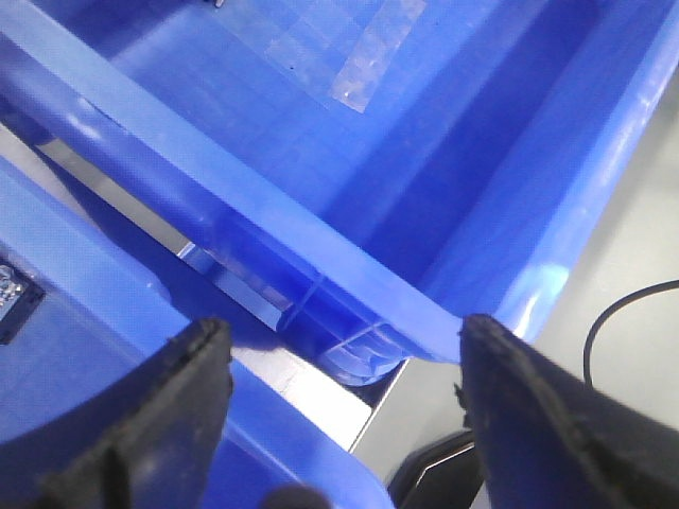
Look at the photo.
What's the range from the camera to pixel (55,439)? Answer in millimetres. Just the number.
71

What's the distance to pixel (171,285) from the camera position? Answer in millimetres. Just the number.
320

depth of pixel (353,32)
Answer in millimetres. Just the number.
439

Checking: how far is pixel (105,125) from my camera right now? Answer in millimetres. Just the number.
190

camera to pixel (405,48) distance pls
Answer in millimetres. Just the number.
442

